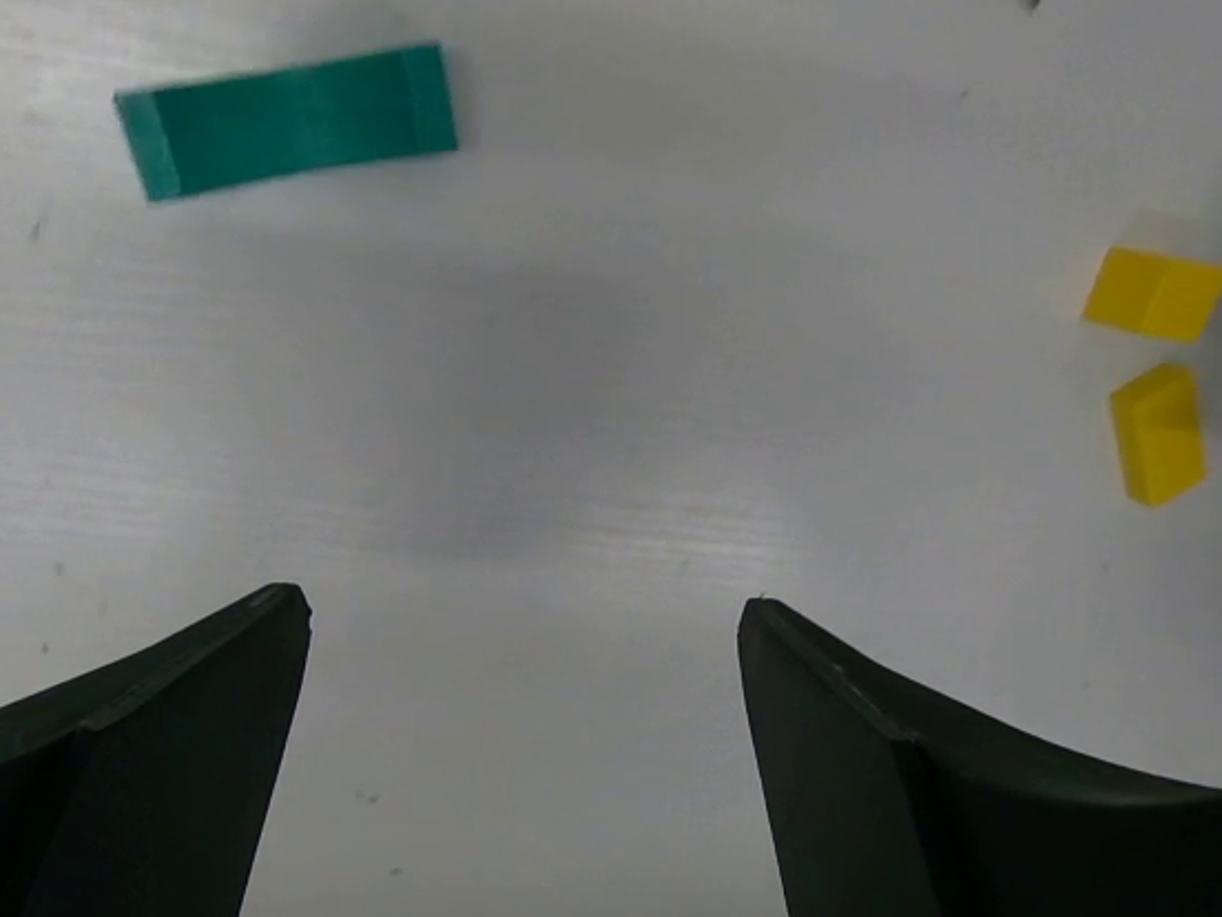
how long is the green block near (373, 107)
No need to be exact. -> Physically, the green block near (373, 107) is about 74 millimeters in length.
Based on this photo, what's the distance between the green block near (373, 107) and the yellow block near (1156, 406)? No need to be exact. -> Measured in 3D, the distance from the green block near (373, 107) to the yellow block near (1156, 406) is 287 millimeters.
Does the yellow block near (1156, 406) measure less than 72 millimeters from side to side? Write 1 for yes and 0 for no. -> 1
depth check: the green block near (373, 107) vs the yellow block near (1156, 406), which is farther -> Measured from the camera, the farther of the green block near (373, 107) and the yellow block near (1156, 406) is the yellow block.
